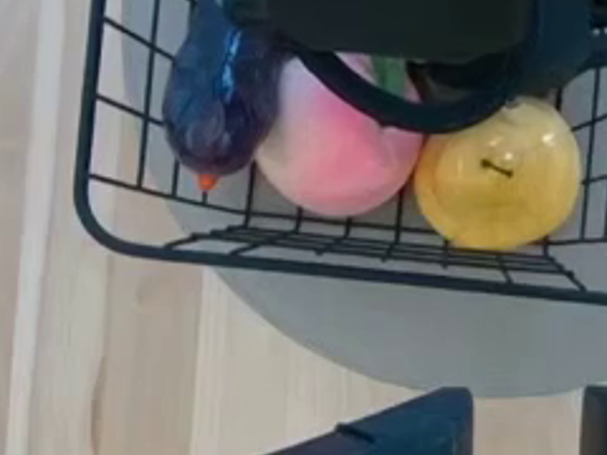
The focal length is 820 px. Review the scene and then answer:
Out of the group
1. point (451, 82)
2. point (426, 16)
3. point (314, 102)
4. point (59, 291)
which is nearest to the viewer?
point (426, 16)

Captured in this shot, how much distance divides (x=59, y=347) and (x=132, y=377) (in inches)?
1.60

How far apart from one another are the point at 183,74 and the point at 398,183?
0.335 ft

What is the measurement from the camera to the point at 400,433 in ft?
0.246

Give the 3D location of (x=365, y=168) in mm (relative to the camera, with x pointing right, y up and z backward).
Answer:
(29, 26, -365)

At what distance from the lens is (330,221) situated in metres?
0.421

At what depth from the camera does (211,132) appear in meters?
0.332

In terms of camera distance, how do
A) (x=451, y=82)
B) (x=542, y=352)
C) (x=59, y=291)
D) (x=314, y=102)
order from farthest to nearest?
1. (x=59, y=291)
2. (x=542, y=352)
3. (x=314, y=102)
4. (x=451, y=82)

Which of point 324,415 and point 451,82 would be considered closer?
point 451,82

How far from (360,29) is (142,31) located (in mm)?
276

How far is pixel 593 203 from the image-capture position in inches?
15.80

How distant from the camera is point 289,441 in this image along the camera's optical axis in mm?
419

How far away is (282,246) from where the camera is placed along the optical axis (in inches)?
16.61

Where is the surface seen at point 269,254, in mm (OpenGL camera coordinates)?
(-16, -14, -429)

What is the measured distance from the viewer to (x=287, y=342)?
0.425 meters

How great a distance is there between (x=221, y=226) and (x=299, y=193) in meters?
0.074

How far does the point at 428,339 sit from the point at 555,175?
0.362 feet

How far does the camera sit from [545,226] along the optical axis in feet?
1.184

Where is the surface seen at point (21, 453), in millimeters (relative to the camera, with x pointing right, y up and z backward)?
(-141, -116, -441)

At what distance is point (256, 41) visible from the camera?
1.164 feet

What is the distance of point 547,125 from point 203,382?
8.46 inches

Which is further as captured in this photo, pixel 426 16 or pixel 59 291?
pixel 59 291

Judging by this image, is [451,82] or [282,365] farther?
[282,365]
